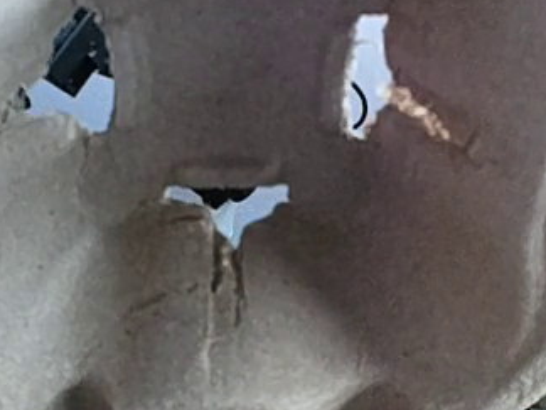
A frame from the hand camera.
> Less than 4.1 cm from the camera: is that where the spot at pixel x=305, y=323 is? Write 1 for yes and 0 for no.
0
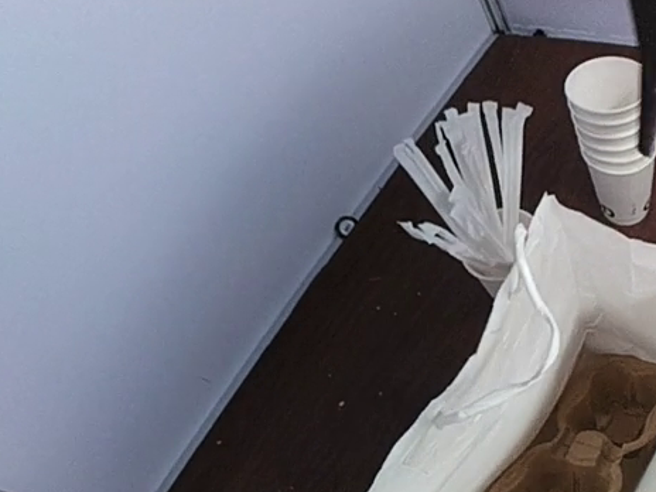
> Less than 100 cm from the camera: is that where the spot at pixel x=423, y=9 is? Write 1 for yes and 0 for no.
1
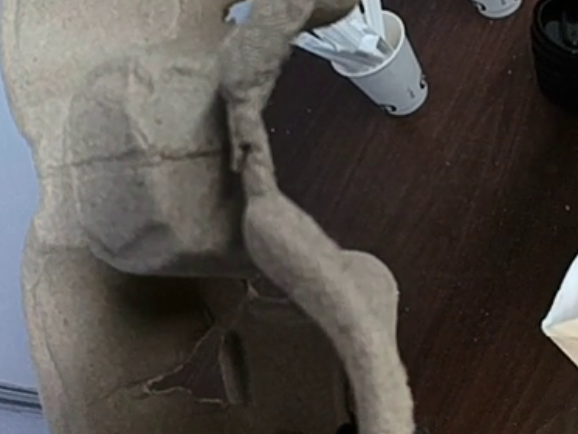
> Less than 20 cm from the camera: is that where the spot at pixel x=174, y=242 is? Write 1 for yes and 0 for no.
1
